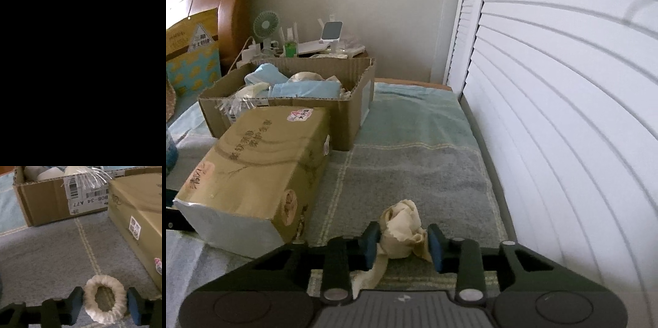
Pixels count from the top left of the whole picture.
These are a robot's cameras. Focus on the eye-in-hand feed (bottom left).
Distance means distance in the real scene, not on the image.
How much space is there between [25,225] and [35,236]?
3.1 cm

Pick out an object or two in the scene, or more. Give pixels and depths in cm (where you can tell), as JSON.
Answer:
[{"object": "fluffy cream ring-shaped hair tie", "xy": [105, 302]}, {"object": "open brown cardboard box", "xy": [50, 201], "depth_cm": 20.8}]

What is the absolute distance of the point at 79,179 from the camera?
0.634ft

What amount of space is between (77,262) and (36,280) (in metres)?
0.049

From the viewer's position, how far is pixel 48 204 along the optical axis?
211mm

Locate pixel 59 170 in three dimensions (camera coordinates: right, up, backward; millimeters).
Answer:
(-33, 108, -235)

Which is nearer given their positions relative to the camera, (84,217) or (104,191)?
(104,191)

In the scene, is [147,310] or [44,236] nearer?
[147,310]

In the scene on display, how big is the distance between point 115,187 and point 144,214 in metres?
0.054

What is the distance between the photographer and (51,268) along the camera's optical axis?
191mm

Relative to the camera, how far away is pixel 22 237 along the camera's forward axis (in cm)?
22.5

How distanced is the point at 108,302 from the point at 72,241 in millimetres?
86

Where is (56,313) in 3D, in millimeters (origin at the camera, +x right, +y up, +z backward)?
(-13, -33, -85)

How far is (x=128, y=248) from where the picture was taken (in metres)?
0.197

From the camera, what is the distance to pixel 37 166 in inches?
10.13

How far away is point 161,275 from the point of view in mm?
145

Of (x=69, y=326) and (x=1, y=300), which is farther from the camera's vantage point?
(x=1, y=300)

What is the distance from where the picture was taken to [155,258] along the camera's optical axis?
0.482 feet
